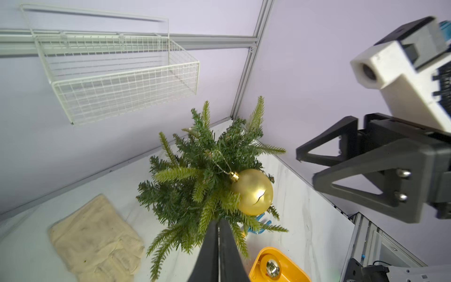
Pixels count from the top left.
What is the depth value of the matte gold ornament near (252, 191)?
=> roughly 200 millimeters
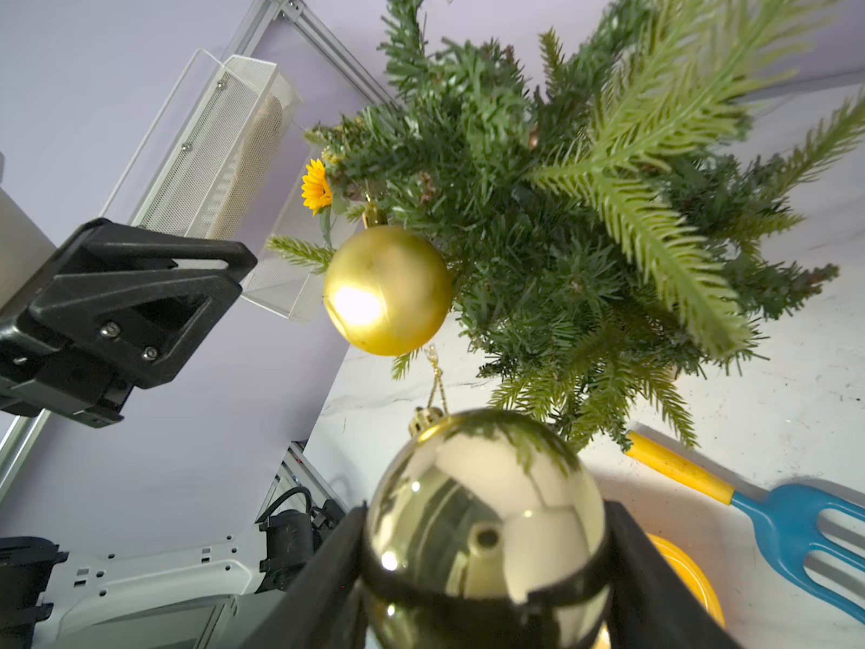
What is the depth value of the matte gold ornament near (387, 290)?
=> roughly 155 millimeters
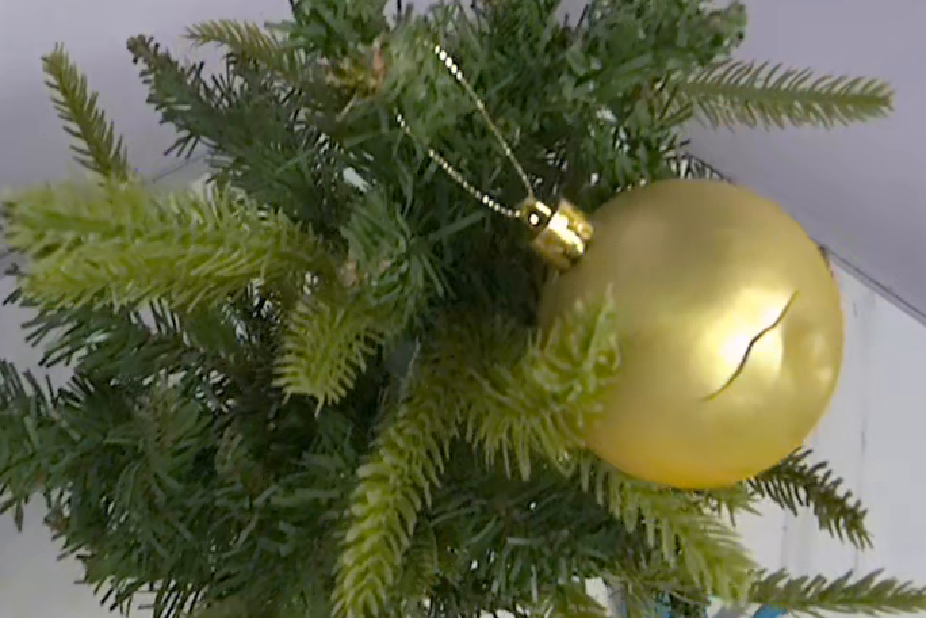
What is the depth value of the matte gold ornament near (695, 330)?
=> roughly 161 millimeters
